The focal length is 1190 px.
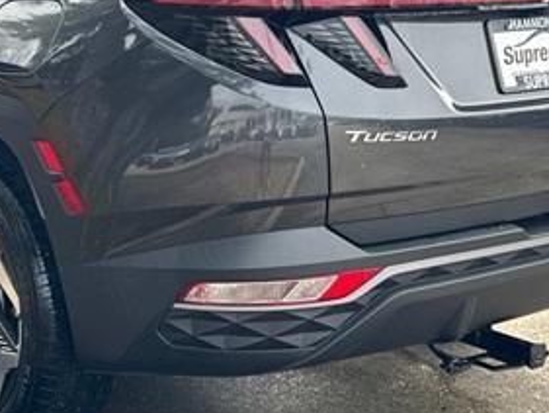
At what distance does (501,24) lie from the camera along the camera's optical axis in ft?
9.03

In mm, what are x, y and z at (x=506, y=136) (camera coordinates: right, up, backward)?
(516, 159, -2733)

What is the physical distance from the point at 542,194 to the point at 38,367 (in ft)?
4.11

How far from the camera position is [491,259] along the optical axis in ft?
9.10

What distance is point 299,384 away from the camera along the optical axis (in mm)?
3777

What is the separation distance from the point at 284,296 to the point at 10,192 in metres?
0.75

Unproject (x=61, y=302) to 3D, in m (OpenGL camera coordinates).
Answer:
(-0.50, -0.23, -2.78)

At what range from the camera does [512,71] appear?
9.07ft

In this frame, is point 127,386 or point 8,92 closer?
point 8,92

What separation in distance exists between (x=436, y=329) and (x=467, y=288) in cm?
12

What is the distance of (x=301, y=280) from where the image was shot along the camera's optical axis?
2516 millimetres

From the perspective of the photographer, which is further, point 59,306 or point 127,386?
point 127,386

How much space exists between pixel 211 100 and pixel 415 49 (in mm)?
471

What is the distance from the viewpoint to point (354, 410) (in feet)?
11.9

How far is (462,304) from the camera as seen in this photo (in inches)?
107

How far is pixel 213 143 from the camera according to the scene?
8.04 feet

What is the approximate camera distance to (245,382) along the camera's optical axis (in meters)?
3.78

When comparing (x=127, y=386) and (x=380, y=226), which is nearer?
(x=380, y=226)

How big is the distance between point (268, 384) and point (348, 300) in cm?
125

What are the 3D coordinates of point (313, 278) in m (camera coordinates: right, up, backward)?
(0.08, -0.15, -2.52)

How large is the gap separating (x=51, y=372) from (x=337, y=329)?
73cm
